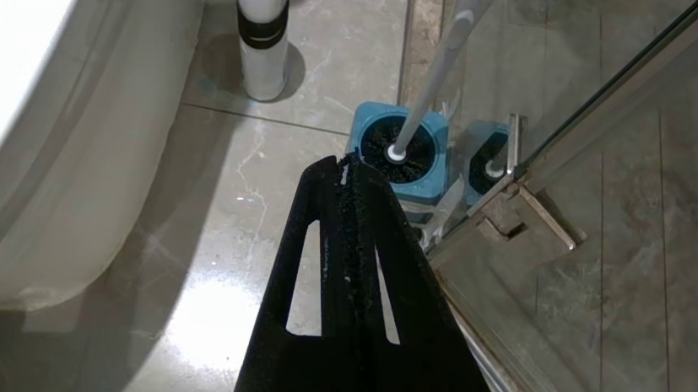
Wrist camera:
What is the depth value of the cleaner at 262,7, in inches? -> 23 inches
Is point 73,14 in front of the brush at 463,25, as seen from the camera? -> yep
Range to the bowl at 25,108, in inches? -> 12 inches
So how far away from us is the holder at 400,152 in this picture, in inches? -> 23 inches
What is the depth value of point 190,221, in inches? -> 27 inches
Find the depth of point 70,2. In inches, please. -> 13 inches
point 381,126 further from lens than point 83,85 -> yep
